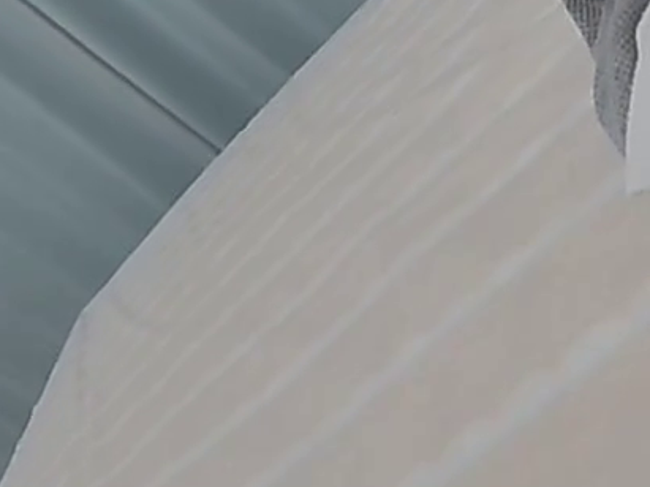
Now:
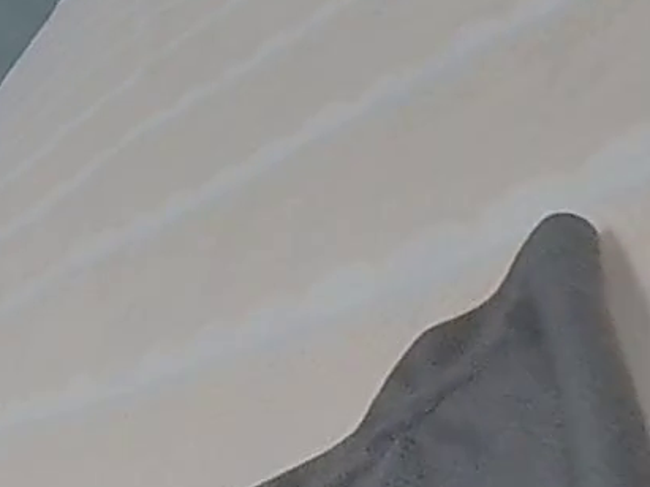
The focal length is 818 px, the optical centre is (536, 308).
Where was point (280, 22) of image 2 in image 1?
out of view
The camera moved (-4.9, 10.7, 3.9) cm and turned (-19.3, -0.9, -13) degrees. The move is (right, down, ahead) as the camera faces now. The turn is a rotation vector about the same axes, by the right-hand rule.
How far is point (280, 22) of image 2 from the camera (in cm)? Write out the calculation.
In image 1: out of view, so can't triangulate
Depth by eye ≈ 35.2 cm
